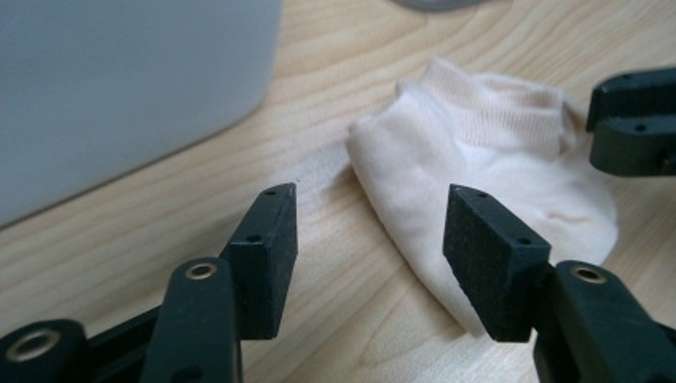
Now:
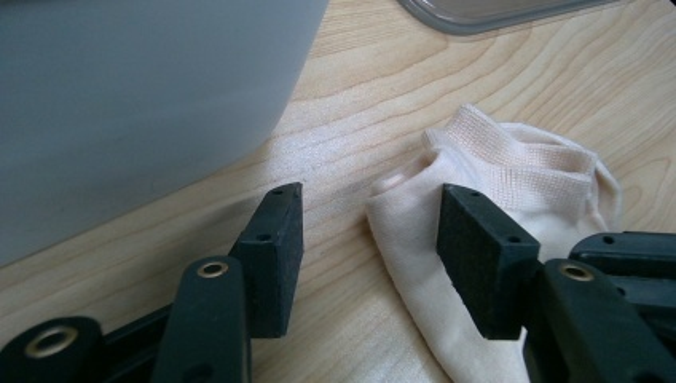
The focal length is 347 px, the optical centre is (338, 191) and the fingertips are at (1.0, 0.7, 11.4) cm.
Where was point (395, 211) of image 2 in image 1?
[373, 145]
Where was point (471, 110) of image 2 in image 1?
[440, 64]
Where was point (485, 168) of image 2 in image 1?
[458, 112]
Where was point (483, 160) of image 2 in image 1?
[456, 105]
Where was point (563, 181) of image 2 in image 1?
[533, 117]
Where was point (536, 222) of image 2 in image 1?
[513, 159]
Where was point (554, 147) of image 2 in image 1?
[523, 90]
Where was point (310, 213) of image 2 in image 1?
[300, 166]
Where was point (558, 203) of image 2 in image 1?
[532, 139]
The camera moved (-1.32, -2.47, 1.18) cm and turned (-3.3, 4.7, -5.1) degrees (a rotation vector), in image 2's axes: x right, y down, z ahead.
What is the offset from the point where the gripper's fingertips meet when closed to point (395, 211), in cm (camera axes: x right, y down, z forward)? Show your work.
Match in image 1: (373, 145)
Lens distortion: small
Corrected for the turn = (373, 145) rotated by (3.3, -4.7, 5.1) degrees = (349, 127)
Disparity in y = 127 - 211 = -84 px
Pixels from centre = 127 - 191 = -64 px
Depth = (focal length · move down - pixels from centre · move ahead) / disparity = (347 · (-2.47) - (-64) · 1.18) / (-84) = (-857.09 - (-75.52)) / (-84) = -781.57 / (-84) = 9.3 cm
Right of the camera = (x - centre x) · depth / focal length = (395 - 338) · 9.3 / 347 = 1.5 cm
Down from the camera = (y - centre y) · depth / focal length = (211 - 191) · 9.3 / 347 = 0.5 cm
From the fingertips = (right, down, depth) - fingertips = (1.5, 0.5, 9.3) - (1.0, 0.7, 11.4) = (0.5, -0.2, -2.1) cm
Would closing now pinch that exact spot? yes
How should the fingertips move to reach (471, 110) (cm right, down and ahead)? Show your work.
Match in image 1: (440, 64)
Lens distortion: small
Corrected for the turn = (440, 64) rotated by (3.3, -4.7, 5.1) degrees = (423, 52)
Disparity in y = 52 - 110 = -58 px
Pixels from centre = 52 - 191 = -139 px
Depth = (focal length · move down - pixels from centre · move ahead) / disparity = (347 · (-2.47) - (-139) · 1.18) / (-58) = (-857.09 - (-164.02)) / (-58) = -693.07 / (-58) = 11.9 cm
Right of the camera = (x - centre x) · depth / focal length = (471 - 338) · 11.9 / 347 = 4.6 cm
Down from the camera = (y - centre y) · depth / focal length = (110 - 191) · 11.9 / 347 = -2.8 cm
From the fingertips = (right, down, depth) - fingertips = (4.6, -2.8, 11.9) - (1.0, 0.7, 11.4) = (3.6, -3.5, 0.5) cm
Would closing now pinch that exact spot? no
